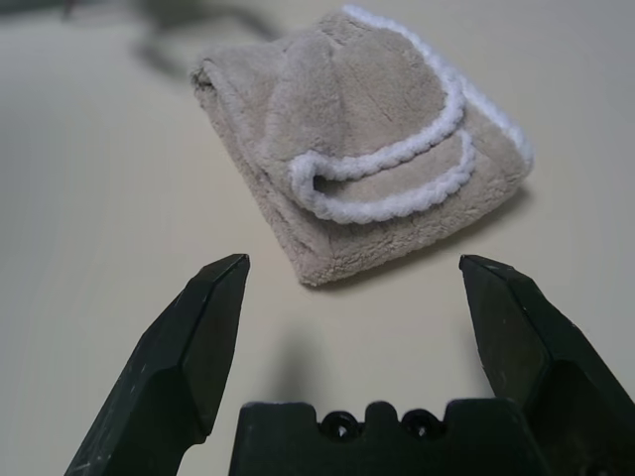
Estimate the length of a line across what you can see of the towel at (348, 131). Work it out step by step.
Real size ≈ 12.9 cm
Edge pixels: (249, 187), (457, 71)
Apparent size = sqrt((457 - 249)^2 + (187 - 71)^2) = 238 px
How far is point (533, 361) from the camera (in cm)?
8.0
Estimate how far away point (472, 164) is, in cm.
18.6
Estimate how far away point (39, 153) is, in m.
0.230
